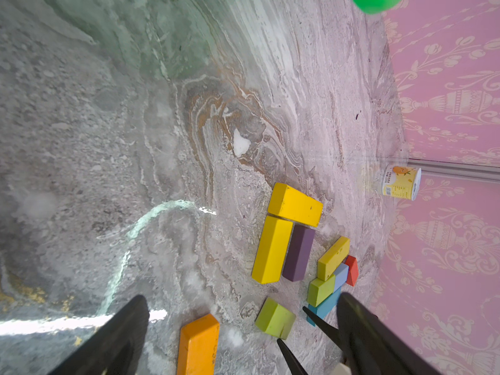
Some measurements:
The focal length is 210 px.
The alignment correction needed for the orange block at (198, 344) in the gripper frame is 1.3 inches left and 3.2 inches down.
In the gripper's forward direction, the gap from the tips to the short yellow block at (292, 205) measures 4.8 inches.
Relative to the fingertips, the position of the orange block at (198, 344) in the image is lower.
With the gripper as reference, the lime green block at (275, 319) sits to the right.
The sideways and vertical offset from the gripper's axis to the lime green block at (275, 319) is 1.4 inches right and 5.4 inches down.
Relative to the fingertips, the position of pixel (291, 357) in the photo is lower.
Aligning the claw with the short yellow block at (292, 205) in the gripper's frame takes 2.0 inches right and 1.1 inches down.
